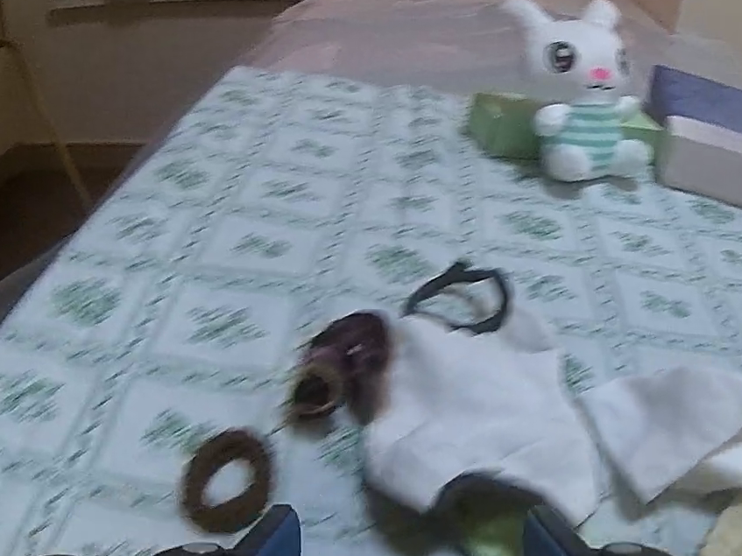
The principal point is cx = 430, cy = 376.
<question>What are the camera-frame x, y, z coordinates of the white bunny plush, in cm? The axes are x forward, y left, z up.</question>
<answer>(52.9, -14.7, 26.6)</answer>
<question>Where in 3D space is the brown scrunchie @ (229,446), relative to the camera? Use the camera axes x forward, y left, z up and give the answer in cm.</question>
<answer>(31.3, 9.2, -4.2)</answer>
